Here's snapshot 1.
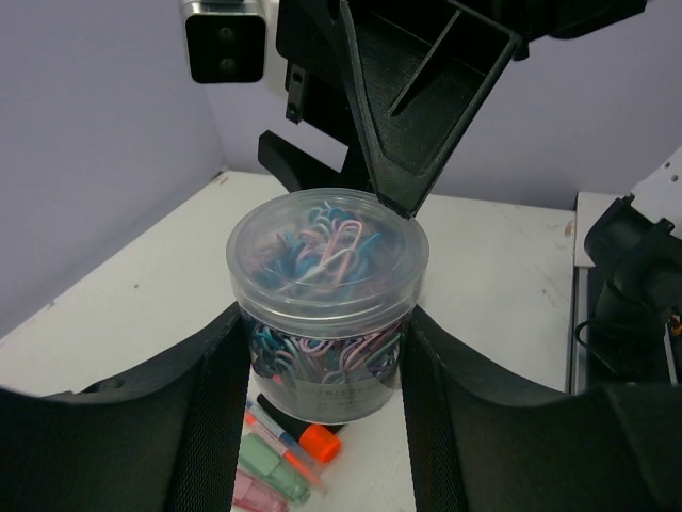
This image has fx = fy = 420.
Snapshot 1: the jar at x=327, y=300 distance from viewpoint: 9.9cm
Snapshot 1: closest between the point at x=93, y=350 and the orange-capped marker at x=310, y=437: The orange-capped marker at x=310, y=437
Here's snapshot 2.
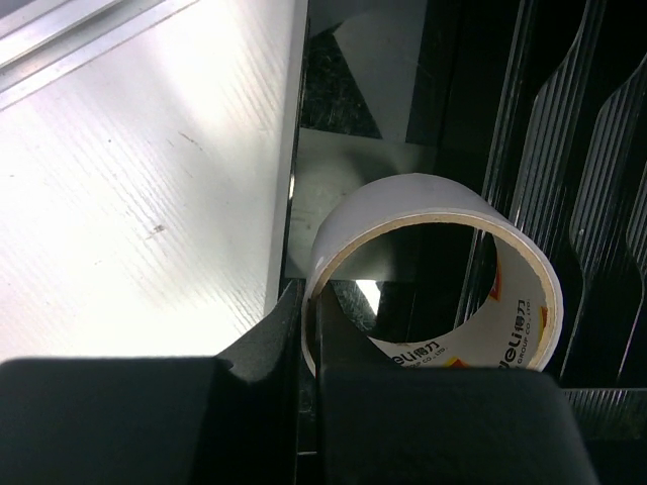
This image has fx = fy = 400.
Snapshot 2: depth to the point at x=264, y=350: 8.7cm
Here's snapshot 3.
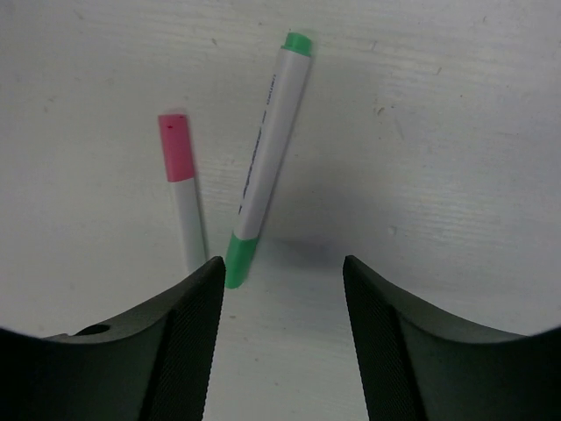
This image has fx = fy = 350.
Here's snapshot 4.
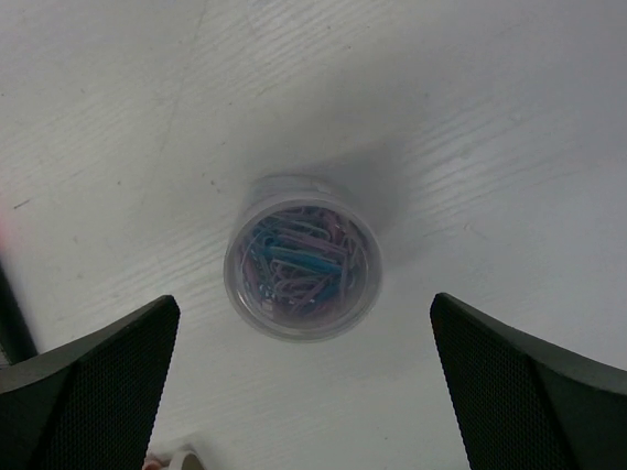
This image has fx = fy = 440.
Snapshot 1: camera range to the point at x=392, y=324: 10.8cm
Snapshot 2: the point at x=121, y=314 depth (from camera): 21.0cm
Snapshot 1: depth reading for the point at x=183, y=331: 54.4cm
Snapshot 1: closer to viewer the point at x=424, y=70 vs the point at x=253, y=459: The point at x=424, y=70
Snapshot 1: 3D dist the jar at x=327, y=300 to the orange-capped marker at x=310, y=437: 33.1cm
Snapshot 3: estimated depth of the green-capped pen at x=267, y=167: 16.0cm
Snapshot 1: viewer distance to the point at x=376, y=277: 10.5cm
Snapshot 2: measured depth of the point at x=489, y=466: 3.0cm
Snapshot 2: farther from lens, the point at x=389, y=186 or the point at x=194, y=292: The point at x=194, y=292
